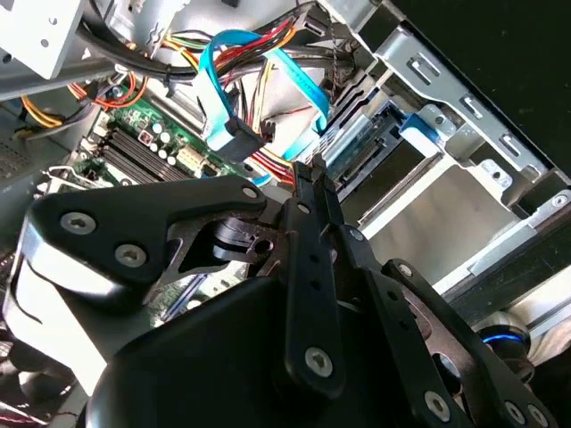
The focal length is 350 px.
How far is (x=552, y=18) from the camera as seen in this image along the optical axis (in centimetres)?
10.8

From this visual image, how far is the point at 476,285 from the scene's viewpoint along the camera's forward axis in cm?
15.7

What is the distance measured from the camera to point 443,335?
0.330 feet

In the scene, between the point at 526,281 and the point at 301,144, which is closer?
the point at 526,281

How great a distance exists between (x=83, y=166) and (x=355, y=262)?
30.3 centimetres

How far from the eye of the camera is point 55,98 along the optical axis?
0.30 m

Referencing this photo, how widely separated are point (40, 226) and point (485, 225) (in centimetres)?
19.5

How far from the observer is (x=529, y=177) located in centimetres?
14.1

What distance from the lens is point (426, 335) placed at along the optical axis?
0.350ft

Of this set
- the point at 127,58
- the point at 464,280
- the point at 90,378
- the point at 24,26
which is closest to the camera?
the point at 90,378

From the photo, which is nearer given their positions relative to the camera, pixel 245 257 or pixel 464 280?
pixel 245 257

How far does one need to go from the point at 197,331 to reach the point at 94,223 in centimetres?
3.1

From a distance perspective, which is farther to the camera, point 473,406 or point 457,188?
point 457,188

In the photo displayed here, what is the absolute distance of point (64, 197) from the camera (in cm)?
7.5

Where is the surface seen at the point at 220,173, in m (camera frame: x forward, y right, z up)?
(0.313, -0.056, 0.034)

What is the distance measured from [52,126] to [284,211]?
0.25 m

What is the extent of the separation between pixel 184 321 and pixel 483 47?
12.1cm

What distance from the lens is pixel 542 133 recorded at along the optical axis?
123mm

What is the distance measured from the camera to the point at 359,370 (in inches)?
2.94

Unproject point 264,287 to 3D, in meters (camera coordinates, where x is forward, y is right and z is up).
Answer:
(0.087, -0.005, -0.018)

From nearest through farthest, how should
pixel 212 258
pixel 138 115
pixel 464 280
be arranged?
pixel 212 258 → pixel 464 280 → pixel 138 115

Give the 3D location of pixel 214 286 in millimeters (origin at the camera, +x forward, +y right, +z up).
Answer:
(376, -74, -79)

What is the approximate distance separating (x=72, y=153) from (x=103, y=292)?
317 mm
